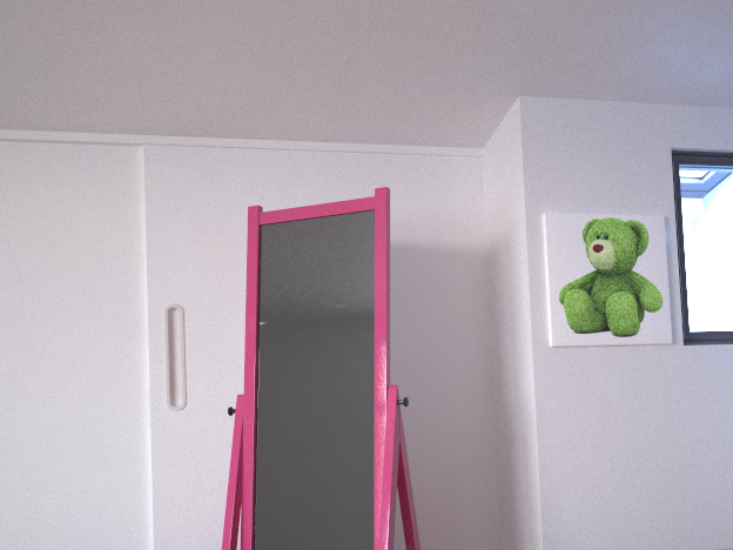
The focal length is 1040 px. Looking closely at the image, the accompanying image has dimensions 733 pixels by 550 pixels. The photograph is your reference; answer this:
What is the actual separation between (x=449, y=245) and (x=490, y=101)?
1.77 feet

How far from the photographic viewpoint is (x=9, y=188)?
3413 mm

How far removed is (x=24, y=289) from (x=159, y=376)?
499 millimetres

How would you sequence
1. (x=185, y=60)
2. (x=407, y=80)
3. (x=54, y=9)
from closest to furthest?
(x=54, y=9)
(x=185, y=60)
(x=407, y=80)

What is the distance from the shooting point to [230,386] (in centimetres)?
347

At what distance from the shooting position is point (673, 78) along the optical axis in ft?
11.3

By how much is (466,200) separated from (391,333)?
56 cm

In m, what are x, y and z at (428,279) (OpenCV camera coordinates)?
(0.22, 0.02, 3.69)

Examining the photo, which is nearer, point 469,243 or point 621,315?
point 621,315

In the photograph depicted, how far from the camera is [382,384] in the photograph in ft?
9.85

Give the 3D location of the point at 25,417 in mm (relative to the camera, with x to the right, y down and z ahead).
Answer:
(-1069, 450, 3317)

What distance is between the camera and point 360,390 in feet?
9.98

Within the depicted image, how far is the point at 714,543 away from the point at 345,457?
1.36 m

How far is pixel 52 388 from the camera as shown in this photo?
11.0 ft

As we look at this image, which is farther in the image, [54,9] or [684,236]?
[684,236]

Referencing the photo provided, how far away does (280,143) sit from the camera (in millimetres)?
3617

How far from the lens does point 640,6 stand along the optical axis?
3.05 metres

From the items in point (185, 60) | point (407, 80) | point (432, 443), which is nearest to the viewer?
point (185, 60)

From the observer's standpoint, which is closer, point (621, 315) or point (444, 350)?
point (621, 315)

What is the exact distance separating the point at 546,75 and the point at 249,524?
5.56 feet

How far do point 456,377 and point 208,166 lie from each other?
44.0 inches

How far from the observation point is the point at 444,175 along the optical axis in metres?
3.76

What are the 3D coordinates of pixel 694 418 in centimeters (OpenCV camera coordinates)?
(112, 49, 346)
